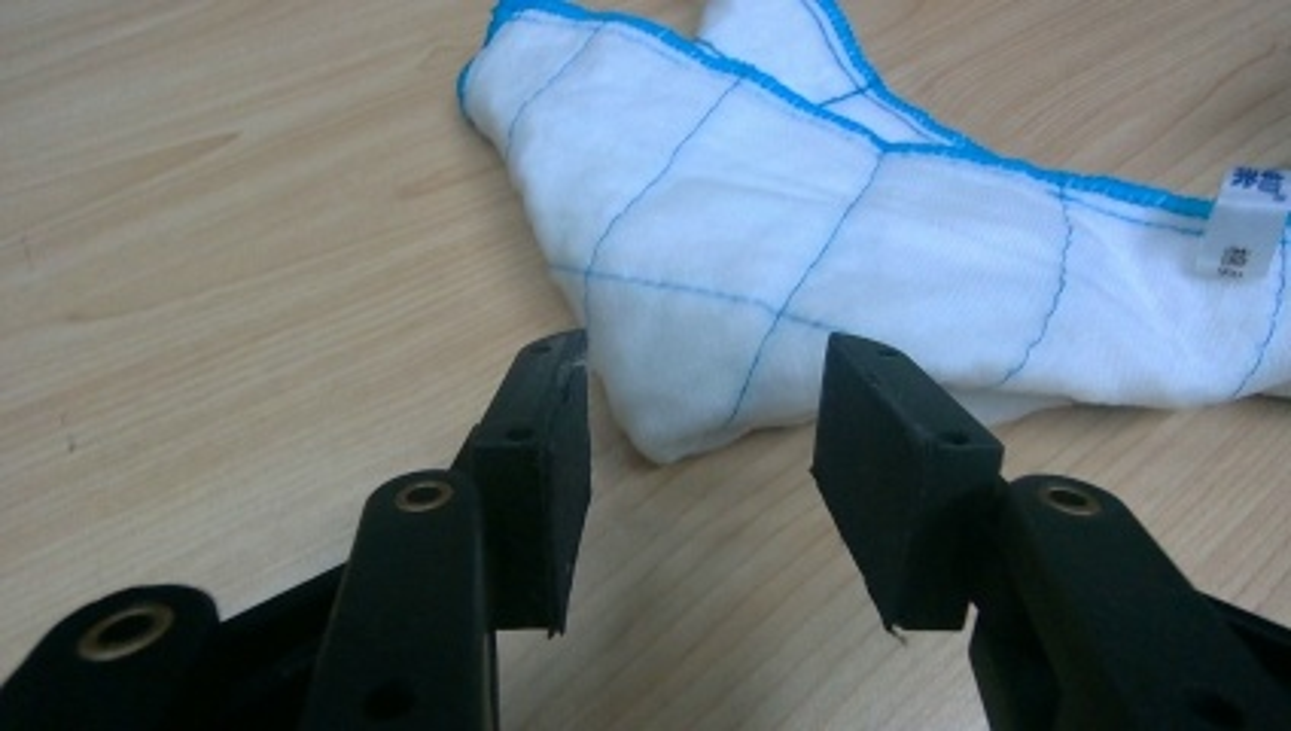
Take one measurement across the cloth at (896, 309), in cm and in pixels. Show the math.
Real span ~ 17.1 cm
Opposite edges: (524, 203), (1218, 401)
Apparent span = sqrt((1218 - 524)**2 + (401 - 203)**2) = 722 px
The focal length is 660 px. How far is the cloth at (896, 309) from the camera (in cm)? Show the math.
Distance = focal length * real span / apparent span = 660 * 17.1 / 722 = 15.6 cm
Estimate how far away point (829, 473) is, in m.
0.100
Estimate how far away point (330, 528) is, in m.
0.144
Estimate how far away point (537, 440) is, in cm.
7.5
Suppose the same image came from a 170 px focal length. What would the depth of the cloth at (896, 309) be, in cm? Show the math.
Distance = focal length * real span / apparent span = 170 * 17.1 / 722 = 4.0 cm
